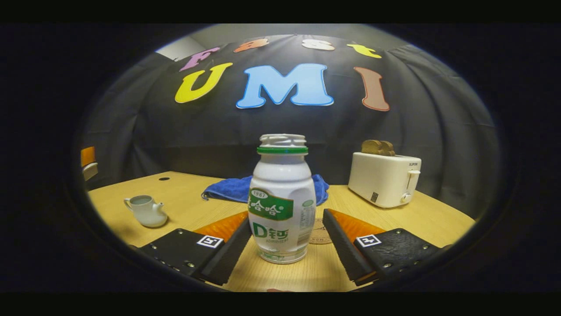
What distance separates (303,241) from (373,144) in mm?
381

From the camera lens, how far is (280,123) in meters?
0.429

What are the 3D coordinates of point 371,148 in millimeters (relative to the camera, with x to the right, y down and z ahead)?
(289, -74, 341)

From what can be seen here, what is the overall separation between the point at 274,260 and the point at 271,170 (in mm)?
133

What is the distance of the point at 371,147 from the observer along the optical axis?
34.3 centimetres

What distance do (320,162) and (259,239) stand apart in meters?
0.396

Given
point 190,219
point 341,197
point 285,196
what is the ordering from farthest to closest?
point 341,197 → point 190,219 → point 285,196

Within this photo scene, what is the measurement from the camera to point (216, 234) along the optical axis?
3.36 inches

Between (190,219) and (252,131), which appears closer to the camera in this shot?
(190,219)

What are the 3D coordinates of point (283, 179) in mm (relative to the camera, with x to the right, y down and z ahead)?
(2, 9, 96)

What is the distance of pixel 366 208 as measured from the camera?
0.940 feet

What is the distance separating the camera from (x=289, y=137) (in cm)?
9.8

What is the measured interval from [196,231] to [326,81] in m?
0.569

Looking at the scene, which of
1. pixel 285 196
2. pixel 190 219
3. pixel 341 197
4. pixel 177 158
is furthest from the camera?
pixel 177 158

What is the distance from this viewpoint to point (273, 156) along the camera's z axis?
0.099 m

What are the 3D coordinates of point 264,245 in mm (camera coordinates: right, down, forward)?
(-18, 93, 118)

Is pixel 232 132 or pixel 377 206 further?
pixel 232 132

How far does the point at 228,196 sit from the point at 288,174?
279 millimetres

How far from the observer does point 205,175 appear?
0.535 m

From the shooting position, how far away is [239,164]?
1.611 feet

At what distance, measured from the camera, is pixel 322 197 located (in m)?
0.354

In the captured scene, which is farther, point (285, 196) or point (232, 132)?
point (232, 132)

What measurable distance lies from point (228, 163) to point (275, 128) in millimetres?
242
